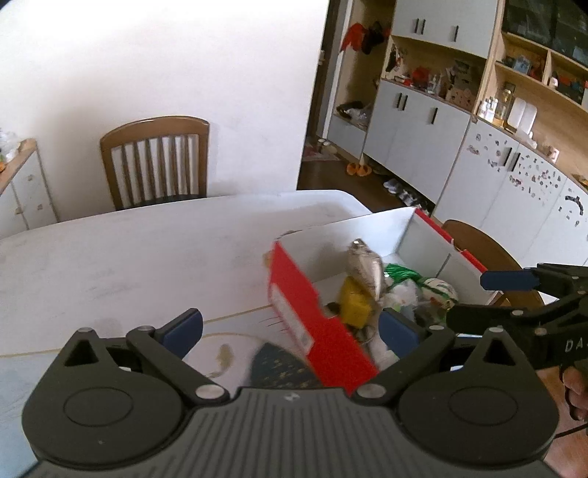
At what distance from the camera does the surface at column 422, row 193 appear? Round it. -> 210 cm
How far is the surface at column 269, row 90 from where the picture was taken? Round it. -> 112 cm
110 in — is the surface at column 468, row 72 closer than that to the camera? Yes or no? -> Yes
